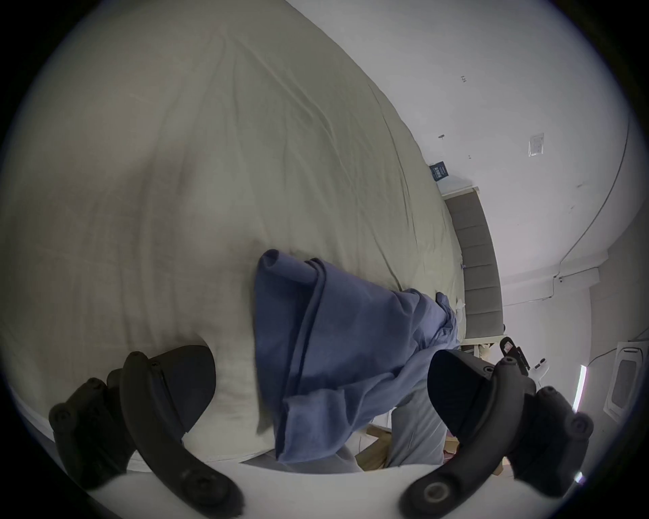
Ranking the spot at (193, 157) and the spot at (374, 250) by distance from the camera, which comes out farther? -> The spot at (374, 250)
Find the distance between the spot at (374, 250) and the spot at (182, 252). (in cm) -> About 21.6 cm
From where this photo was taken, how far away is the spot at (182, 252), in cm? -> About 8.9 cm
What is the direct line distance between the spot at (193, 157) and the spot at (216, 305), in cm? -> About 9.9 cm
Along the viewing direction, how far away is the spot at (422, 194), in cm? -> About 59.1 cm
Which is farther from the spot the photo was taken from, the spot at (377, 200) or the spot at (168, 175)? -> The spot at (377, 200)
